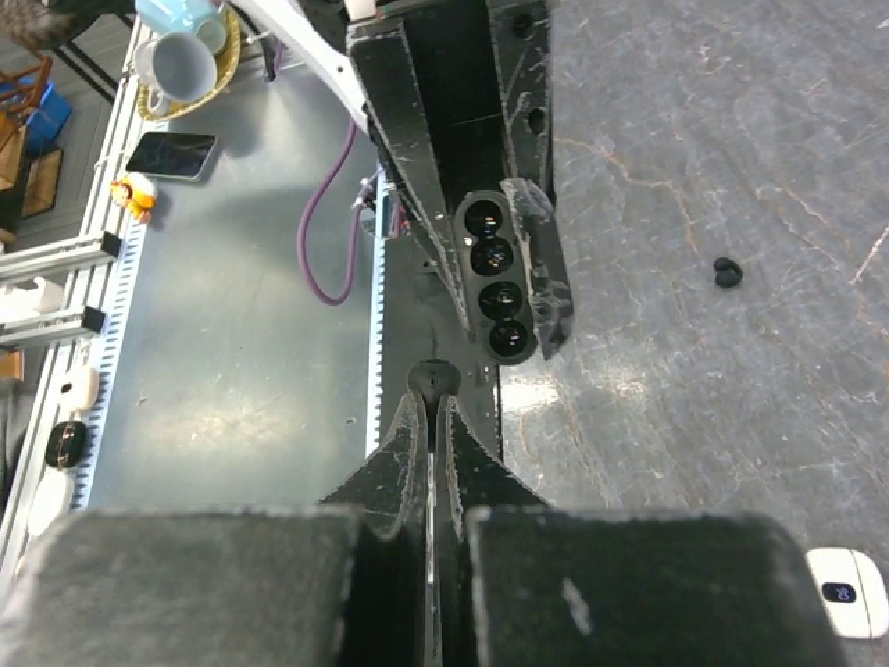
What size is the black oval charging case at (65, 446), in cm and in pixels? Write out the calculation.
Real size ≈ 5.3 cm
Endpoints: (60, 467), (72, 420)
Apparent size = √((72 − 60)² + (467 − 420)²) = 49 px
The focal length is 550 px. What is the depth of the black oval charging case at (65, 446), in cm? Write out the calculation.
Depth = focal length × real size / apparent size = 550 × 5.3 / 49 = 59.5 cm
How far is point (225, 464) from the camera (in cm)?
55.3
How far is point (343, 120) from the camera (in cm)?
66.9
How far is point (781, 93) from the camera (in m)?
0.502
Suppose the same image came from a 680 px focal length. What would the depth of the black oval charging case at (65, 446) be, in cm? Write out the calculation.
Depth = focal length × real size / apparent size = 680 × 5.3 / 49 = 73.6 cm
